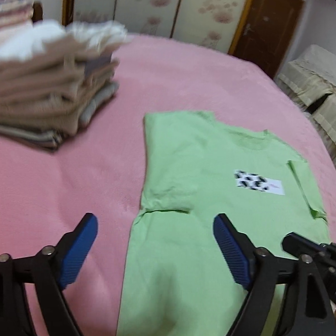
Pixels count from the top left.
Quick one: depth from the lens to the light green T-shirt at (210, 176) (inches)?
~11.5 inches

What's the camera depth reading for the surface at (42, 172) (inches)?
~9.1 inches

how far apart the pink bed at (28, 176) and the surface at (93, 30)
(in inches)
~11.0 inches

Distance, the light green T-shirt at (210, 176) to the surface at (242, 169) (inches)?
~3.3 inches

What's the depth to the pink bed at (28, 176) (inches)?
~8.5 inches

